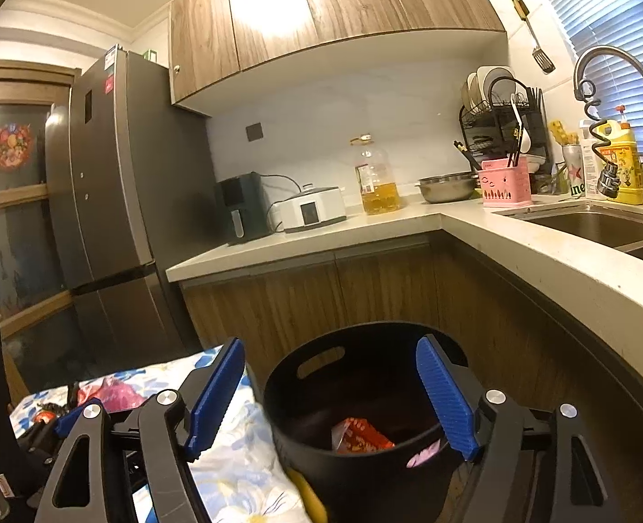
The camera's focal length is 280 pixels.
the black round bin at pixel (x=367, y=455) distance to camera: 0.167 m
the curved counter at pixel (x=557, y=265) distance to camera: 0.208 m
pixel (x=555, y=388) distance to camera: 0.237 m
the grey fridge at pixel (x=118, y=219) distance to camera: 0.811 m
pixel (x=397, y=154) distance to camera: 1.255 m
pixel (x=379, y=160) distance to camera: 1.088 m
